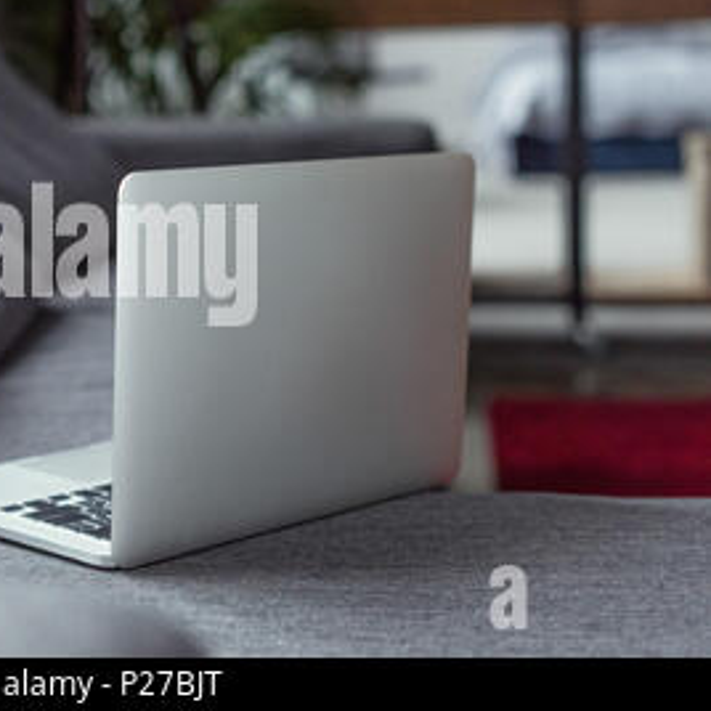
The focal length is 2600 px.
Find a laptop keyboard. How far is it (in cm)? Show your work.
Position in the image: (70, 510)
Endpoints: (3, 510), (107, 510)
Span in pixels = 107 - 3 = 104 px
Actual span: about 6.5 cm
Distance from the camera = focal length * actual span / span in pixels = 2600 * 6.5 / 104 = 162.5 cm
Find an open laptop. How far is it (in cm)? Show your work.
Position in the image: (261, 378)
Endpoints: (17, 542), (473, 192)
Span in pixels = sqrt((473 - 17)^2 + (542 - 192)^2) = 575 px
Actual span: about 35.0 cm
Distance from the camera = focal length * actual span / span in pixels = 2600 * 35.0 / 575 = 158.3 cm
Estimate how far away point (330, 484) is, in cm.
162.8
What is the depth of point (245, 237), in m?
1.52
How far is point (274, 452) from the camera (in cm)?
157.0
